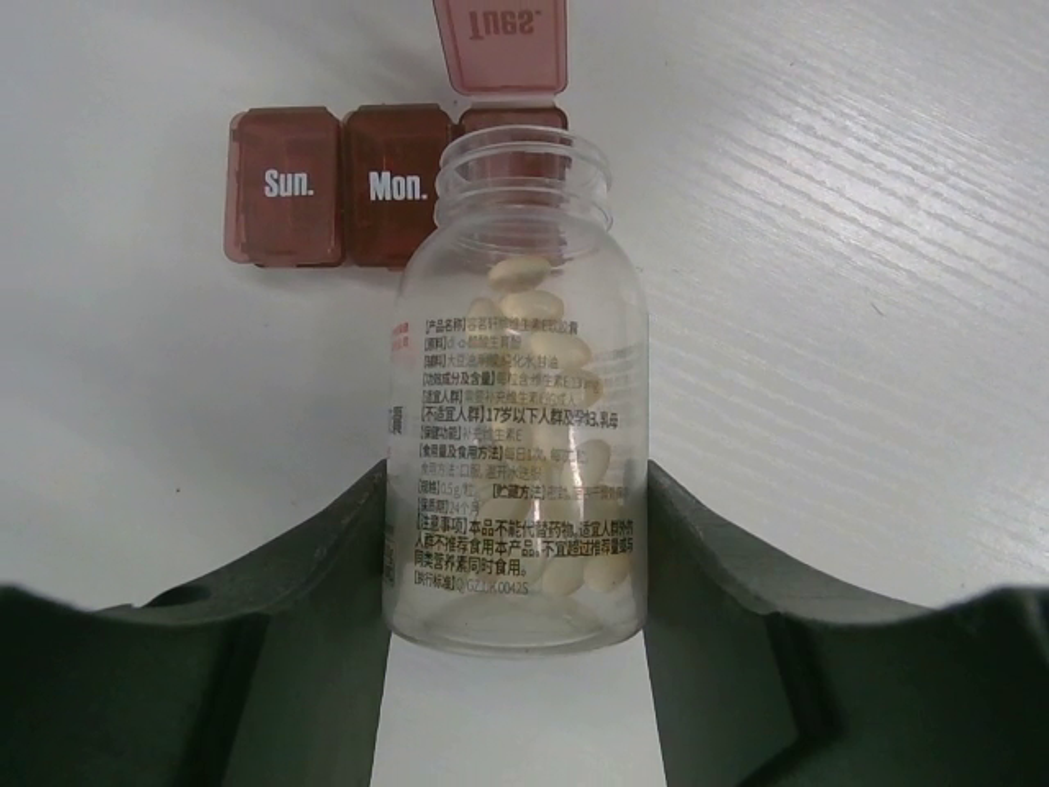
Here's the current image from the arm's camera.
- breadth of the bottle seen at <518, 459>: 0.05 meters
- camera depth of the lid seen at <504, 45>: 0.14 meters
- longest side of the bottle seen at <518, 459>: 0.09 meters
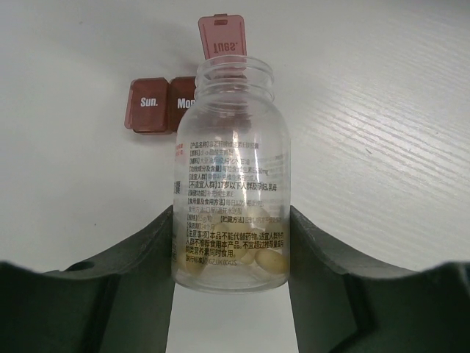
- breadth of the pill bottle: 0.05 meters
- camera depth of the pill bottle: 0.10 meters
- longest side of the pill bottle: 0.09 meters
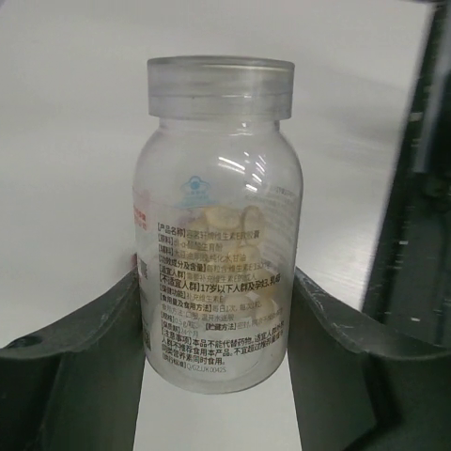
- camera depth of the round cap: 0.09 meters
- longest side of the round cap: 0.04 meters
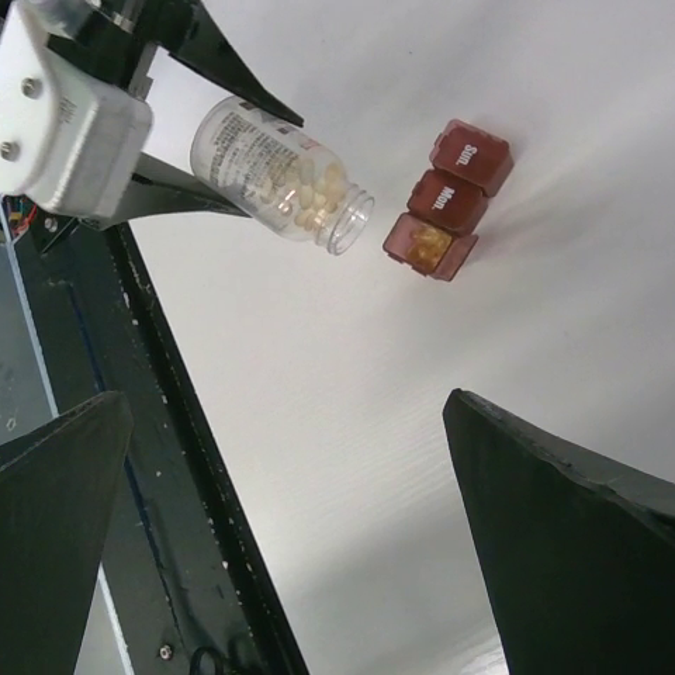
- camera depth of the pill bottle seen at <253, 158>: 0.27 meters
